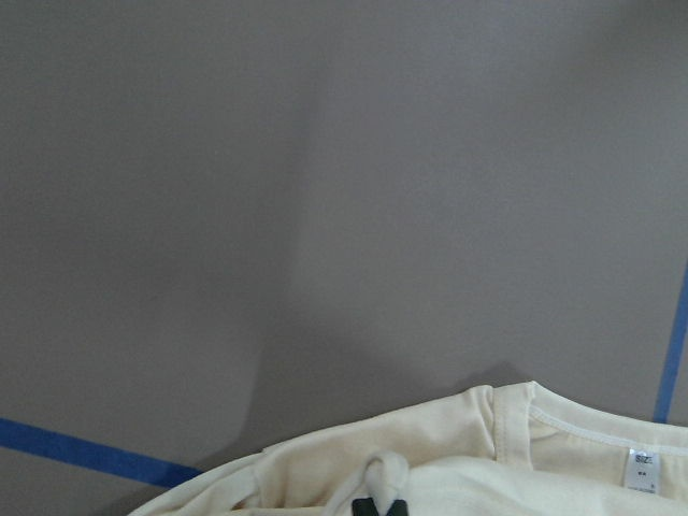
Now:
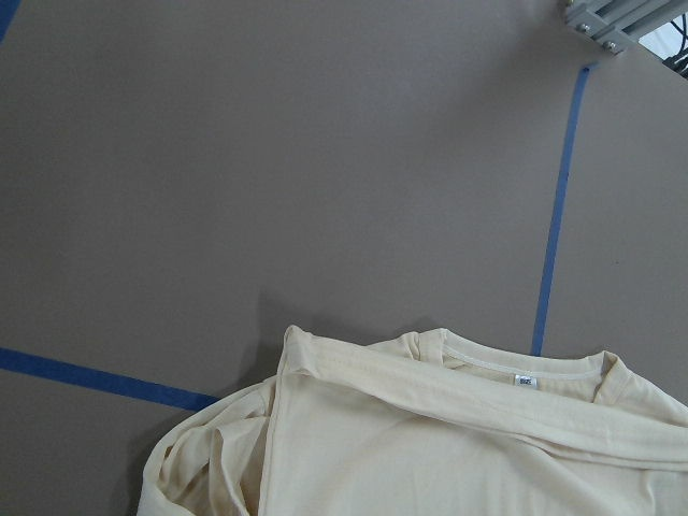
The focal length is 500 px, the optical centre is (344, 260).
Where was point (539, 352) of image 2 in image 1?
[664, 416]
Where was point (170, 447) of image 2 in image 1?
out of view
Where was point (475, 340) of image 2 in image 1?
[575, 397]
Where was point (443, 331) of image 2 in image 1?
[530, 386]
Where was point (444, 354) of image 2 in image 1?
[530, 418]
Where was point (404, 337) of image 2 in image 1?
[473, 392]
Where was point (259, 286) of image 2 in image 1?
[267, 312]
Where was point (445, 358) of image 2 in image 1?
[531, 424]
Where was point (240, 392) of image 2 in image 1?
[227, 467]
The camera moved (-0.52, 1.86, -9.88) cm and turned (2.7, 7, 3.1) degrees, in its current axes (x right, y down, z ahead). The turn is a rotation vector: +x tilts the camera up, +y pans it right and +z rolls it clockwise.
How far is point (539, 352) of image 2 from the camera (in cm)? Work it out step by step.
In image 1: (664, 416)
Lens distortion: small
Without the rotation = (664, 416) rotated by (-2.7, -7, -3.1) degrees = (596, 416)
Parallax in y = 416 - 352 = 64 px
Pixels from centre = 416 - 260 = 156 px
Depth = (focal length × move down - pixels from centre × move ahead) / parallax = (500 × 1.86 - 156 × (-9.88)) / 64 = (930 - (-1541.28)) / 64 = 2471.28 / 64 = 38.6 cm
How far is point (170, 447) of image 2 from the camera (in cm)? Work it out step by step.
In image 1: out of view, so can't triangulate
Estimated depth ≈ 27.4 cm
